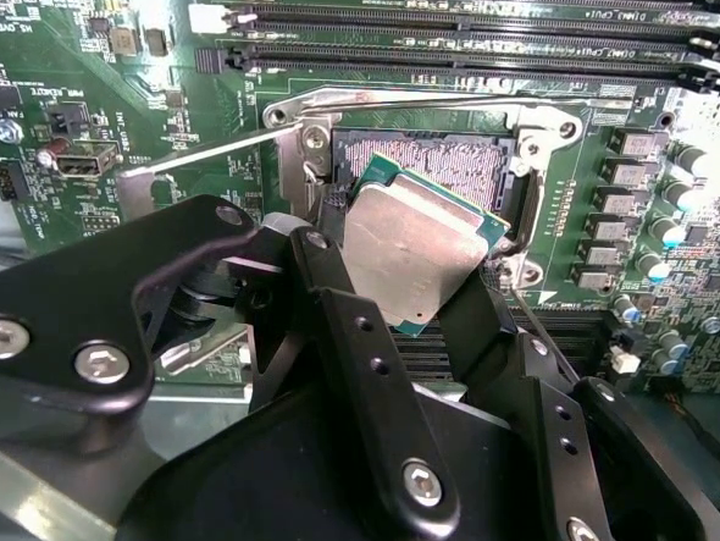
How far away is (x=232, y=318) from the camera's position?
0.375 ft

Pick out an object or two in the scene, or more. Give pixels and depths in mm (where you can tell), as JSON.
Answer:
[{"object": "cpu", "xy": [414, 257], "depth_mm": 144}, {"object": "lever", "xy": [214, 150]}]

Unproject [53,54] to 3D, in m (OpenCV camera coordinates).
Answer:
(-0.092, -0.065, 0.145)

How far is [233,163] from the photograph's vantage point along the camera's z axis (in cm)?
16.3

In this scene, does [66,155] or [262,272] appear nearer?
[262,272]

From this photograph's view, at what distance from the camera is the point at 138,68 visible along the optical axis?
0.147 m

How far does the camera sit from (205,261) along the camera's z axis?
0.099m

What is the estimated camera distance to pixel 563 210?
0.561 ft

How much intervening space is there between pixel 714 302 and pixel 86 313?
0.221 meters

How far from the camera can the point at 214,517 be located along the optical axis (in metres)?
0.056

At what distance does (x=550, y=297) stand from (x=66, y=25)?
0.188 m

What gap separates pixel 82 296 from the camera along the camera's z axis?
0.074 metres

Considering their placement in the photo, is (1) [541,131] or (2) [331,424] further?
(1) [541,131]

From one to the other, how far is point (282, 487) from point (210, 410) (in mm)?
157

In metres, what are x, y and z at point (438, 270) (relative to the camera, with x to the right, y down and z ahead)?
(0.024, 0.000, 0.145)

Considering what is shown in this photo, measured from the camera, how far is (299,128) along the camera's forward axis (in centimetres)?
14.9

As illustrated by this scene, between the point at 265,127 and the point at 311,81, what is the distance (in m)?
0.021

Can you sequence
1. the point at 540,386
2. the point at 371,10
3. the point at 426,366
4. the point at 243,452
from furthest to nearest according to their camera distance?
the point at 426,366, the point at 371,10, the point at 540,386, the point at 243,452
